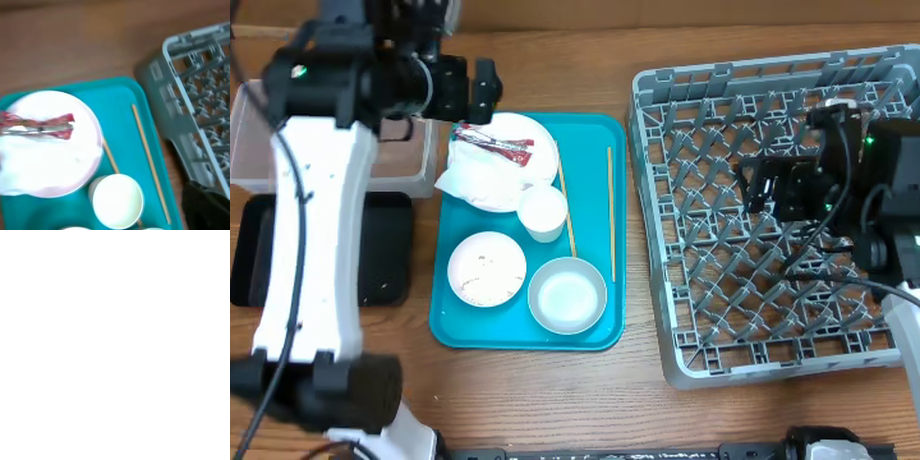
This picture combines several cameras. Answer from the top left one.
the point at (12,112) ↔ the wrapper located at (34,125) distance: 5 cm
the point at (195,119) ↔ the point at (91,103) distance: 19 cm
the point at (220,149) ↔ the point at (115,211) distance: 29 cm
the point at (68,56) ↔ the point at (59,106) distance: 11 cm
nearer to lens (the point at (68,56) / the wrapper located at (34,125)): The wrapper located at (34,125)
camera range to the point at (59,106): 38 cm
